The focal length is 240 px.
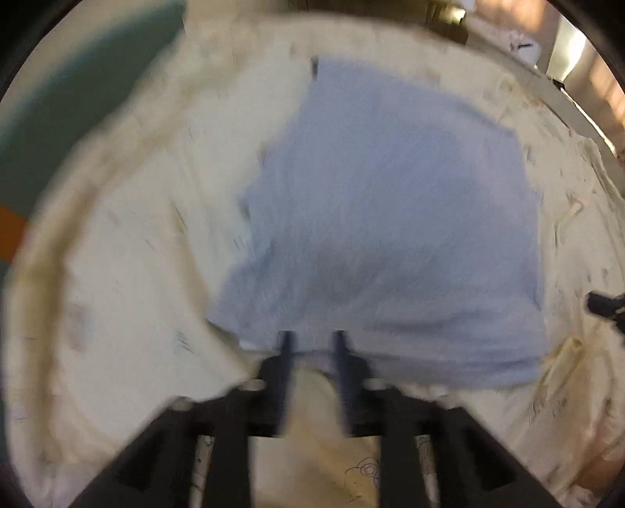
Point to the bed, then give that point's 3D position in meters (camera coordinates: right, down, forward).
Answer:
(129,274), at (-0.166, 0.001, 0.171)

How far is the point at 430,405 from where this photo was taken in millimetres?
68

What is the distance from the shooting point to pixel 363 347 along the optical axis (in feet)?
0.506

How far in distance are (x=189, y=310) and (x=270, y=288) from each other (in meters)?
0.068

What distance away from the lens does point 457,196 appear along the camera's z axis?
18.5 centimetres

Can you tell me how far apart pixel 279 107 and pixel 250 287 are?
21.7 cm

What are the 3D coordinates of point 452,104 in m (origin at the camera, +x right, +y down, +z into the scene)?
(0.182, -0.220, 0.221)

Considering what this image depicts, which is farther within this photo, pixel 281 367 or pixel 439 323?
pixel 439 323

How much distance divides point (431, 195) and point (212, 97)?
293mm

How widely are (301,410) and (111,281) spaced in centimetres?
20.2

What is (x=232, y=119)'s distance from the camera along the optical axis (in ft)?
0.740

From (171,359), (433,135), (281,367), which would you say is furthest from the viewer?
(433,135)

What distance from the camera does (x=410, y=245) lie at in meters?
0.172

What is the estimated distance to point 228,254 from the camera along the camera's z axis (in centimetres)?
17.2

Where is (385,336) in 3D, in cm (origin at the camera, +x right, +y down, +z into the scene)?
(4.9, 4.4, 15.6)

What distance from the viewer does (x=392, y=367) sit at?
5.91 inches

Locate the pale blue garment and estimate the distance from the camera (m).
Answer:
(391, 235), 0.174 m

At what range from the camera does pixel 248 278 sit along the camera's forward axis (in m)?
0.165

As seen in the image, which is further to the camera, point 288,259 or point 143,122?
point 143,122
